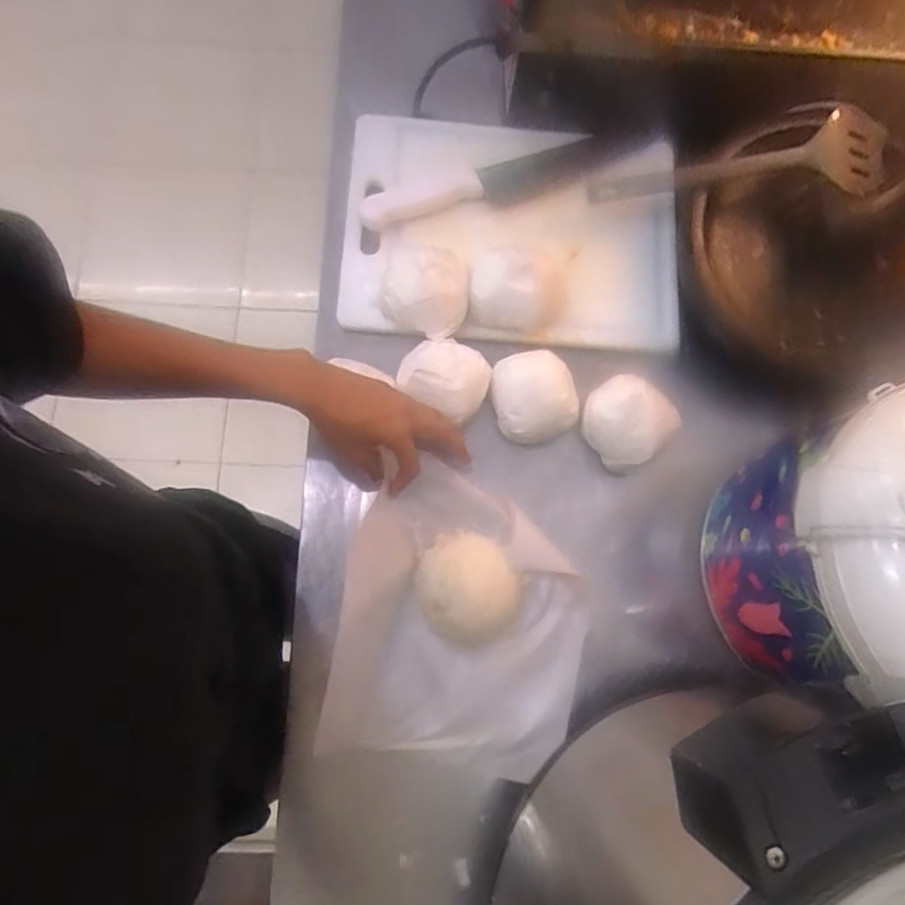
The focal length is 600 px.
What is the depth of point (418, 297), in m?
0.556
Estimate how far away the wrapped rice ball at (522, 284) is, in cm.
59.6
